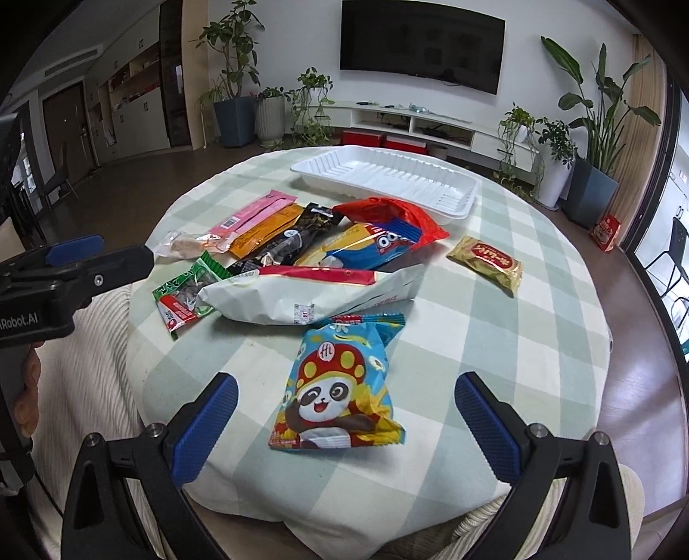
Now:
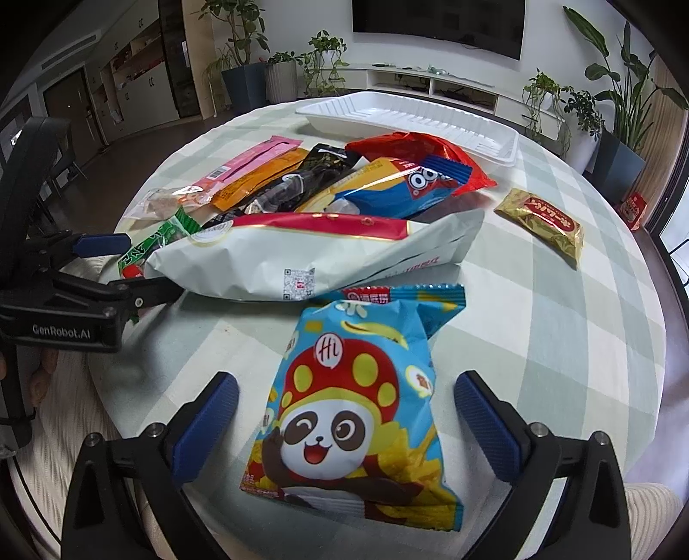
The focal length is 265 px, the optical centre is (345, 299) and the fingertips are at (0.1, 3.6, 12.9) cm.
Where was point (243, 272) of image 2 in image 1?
[268, 305]
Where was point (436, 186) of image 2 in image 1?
[396, 245]
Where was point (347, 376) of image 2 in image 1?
[337, 364]
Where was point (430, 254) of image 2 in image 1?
[389, 294]
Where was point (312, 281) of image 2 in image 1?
[313, 312]
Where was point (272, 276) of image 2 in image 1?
[286, 308]
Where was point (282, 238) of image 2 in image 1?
[292, 283]
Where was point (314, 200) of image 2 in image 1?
[311, 255]
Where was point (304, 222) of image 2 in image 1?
[306, 273]
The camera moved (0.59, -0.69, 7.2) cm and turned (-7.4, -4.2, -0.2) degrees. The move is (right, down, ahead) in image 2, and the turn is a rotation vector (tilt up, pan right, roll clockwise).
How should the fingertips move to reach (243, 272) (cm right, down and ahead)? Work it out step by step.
In image 1: (268, 305)
Lens distortion: small
Corrected for the turn = (268, 305) rotated by (7.4, 4.2, 0.2) degrees = (288, 271)
Disparity in x = 288 - 243 = 45 px
Pixels from centre = 288 - 345 = -57 px
Depth = (focal length * move right - pixels from centre * move ahead) / disparity = (265 * 0.59 - (-57) * 7.2) / 45 = (156.35 - (-410.4)) / 45 = 566.75 / 45 = 12.6 cm
Right of the camera ≈ -5.1 cm
Down from the camera ≈ -1.3 cm
From the fingertips = (right, down, depth) - fingertips = (-5.1, -1.3, 12.6) - (0.1, 3.6, 12.9) = (-5.2, -4.9, -0.3) cm
Would the fingertips close on that exact spot? no
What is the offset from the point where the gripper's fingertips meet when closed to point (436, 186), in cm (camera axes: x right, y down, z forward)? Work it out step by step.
In image 1: (396, 245)
Lens distortion: too large to triangulate
Depth ≈ 14.7 cm
Right of the camera ≈ 5.7 cm
Down from the camera ≈ -7.0 cm
From the fingertips = (right, down, depth) - fingertips = (5.7, -7.0, 14.7) - (0.1, 3.6, 12.9) = (5.6, -10.6, 1.8) cm
Would the fingertips close on that exact spot? no
